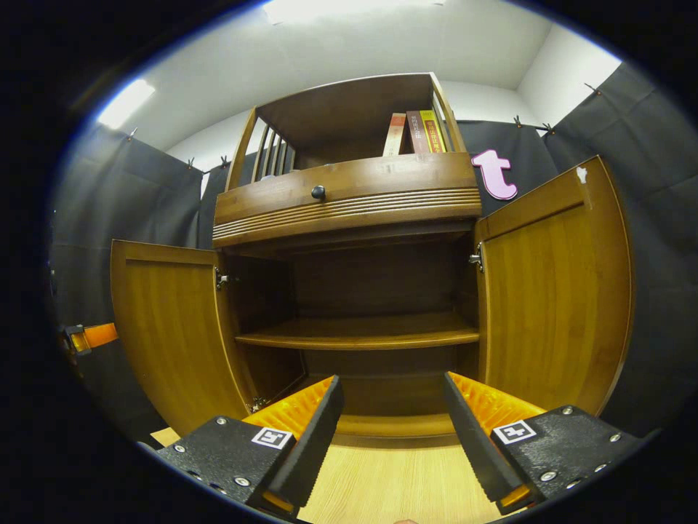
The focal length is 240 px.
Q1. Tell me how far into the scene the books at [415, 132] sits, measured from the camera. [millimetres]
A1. 563

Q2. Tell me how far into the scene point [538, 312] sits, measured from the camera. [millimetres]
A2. 193

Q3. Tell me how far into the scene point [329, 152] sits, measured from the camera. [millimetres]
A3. 892

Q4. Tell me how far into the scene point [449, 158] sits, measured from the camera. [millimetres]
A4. 372

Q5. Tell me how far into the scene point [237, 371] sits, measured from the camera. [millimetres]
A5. 483

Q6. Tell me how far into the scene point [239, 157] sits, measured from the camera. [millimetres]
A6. 566

